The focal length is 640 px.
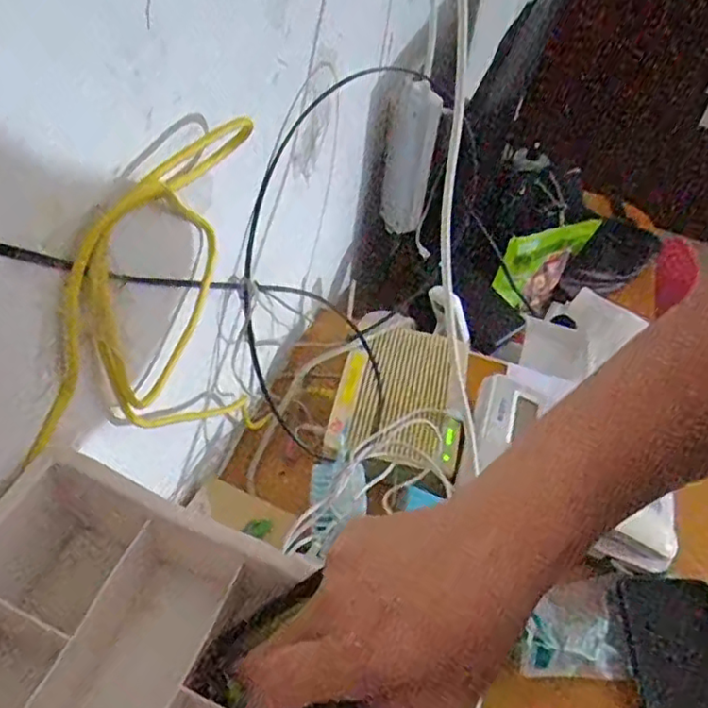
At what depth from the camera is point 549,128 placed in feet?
4.17

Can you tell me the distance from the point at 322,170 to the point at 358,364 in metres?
0.20

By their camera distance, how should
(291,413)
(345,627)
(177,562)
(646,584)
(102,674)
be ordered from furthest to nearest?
(291,413)
(646,584)
(177,562)
(102,674)
(345,627)

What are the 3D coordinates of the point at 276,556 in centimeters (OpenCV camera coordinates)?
(-3.8, 9.8, 30.8)

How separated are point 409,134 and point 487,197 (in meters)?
0.69

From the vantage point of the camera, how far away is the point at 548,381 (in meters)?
0.76

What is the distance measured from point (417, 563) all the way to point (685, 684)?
404mm

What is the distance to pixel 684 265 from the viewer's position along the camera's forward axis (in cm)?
122.5

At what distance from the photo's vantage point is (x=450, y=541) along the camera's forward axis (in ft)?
0.87

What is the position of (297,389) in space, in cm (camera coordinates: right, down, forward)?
(-6.0, 3.8, 68.2)

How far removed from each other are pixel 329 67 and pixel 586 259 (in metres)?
0.83

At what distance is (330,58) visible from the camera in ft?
1.83

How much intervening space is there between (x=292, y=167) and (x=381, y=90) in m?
0.24

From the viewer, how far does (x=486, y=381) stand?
0.66 m

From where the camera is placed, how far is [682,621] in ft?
1.81

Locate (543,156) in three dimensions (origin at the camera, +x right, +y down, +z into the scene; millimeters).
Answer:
(419, -438, 1407)

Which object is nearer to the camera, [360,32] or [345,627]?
[345,627]

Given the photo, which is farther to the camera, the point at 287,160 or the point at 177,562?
the point at 287,160

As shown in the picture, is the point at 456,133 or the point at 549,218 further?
the point at 549,218

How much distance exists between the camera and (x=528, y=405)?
663 millimetres

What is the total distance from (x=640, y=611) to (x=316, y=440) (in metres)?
0.33

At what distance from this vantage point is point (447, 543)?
0.26 metres

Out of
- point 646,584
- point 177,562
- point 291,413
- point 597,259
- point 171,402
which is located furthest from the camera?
point 597,259
